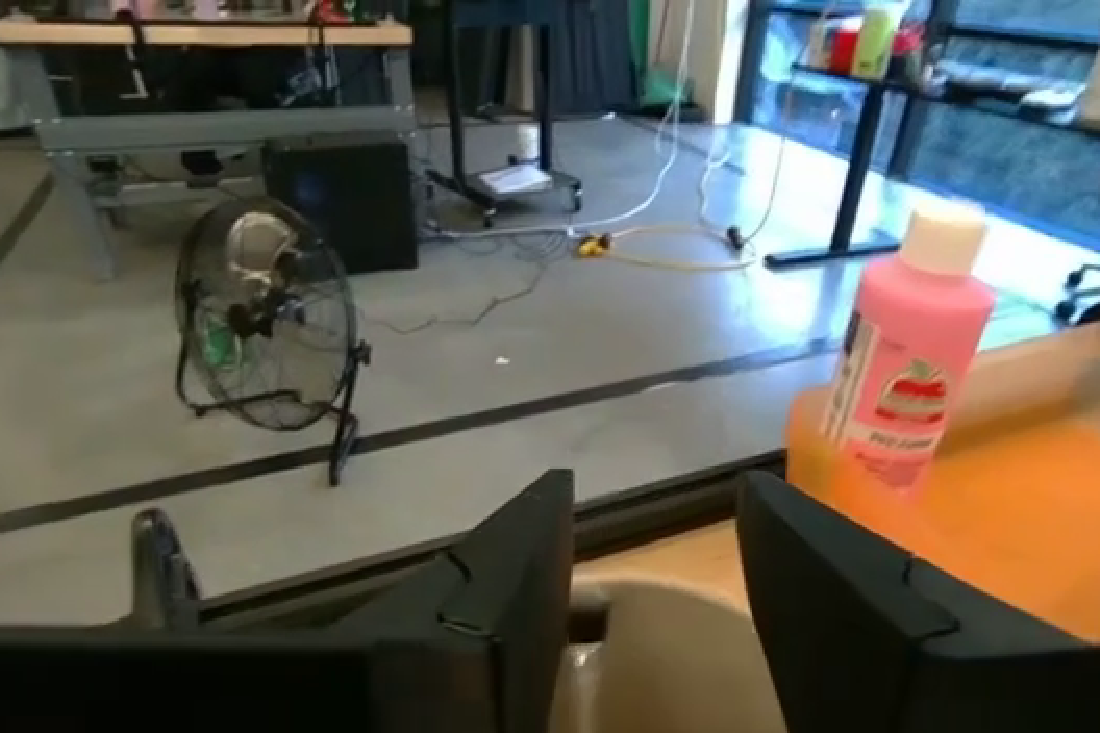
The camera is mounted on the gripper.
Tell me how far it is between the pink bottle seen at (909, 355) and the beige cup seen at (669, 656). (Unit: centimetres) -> 17.3 cm
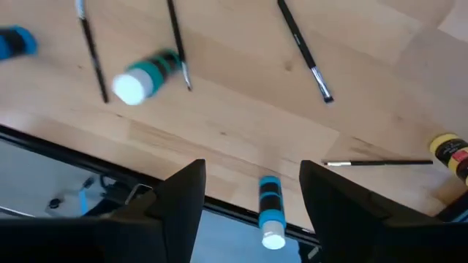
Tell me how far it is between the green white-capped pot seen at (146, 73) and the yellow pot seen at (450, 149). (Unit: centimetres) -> 34.5 cm
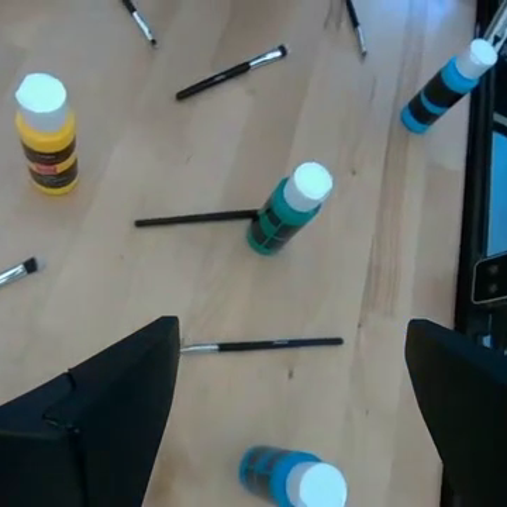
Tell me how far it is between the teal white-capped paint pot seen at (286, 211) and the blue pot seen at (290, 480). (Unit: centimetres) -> 16.5 cm
